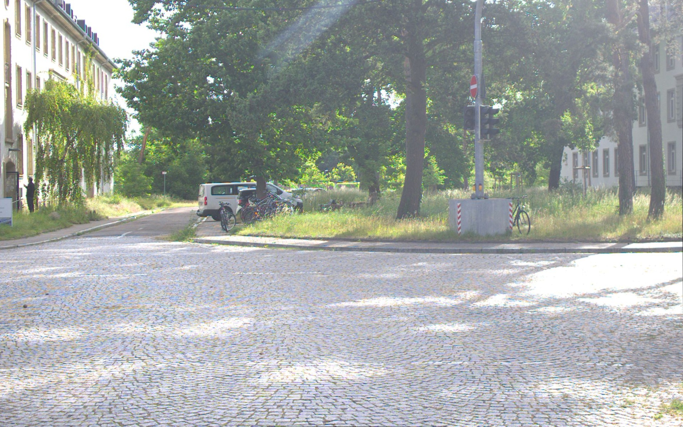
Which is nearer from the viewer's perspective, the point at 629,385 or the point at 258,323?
the point at 629,385

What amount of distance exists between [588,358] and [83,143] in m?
52.4

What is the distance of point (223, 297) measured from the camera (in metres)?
16.4

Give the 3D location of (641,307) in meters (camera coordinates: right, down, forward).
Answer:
(3.77, 1.22, 15.23)

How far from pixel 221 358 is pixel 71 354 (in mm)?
1419

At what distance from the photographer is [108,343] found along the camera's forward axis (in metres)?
11.8

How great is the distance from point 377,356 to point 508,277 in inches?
354

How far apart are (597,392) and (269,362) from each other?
2925mm

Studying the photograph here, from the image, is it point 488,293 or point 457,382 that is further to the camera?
point 488,293

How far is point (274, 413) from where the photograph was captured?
26.2 ft

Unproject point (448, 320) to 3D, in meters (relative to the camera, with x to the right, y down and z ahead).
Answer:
(1.24, 1.25, 13.78)

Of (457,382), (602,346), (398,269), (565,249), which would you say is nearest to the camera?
(457,382)

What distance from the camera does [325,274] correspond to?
20.8m

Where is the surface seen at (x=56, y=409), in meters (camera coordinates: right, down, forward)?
(-1.92, 1.35, 8.28)

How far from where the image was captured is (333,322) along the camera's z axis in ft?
44.1

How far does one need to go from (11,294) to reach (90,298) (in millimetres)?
1559

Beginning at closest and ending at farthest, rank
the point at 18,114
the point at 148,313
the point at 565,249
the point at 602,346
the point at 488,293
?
the point at 602,346 < the point at 148,313 < the point at 488,293 < the point at 565,249 < the point at 18,114

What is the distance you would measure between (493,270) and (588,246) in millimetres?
8222

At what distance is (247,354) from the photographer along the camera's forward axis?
1094 cm

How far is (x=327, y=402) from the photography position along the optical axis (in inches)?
332

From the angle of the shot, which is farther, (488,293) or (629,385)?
(488,293)

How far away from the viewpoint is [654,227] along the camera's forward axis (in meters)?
31.1

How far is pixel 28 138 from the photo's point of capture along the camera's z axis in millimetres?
60291
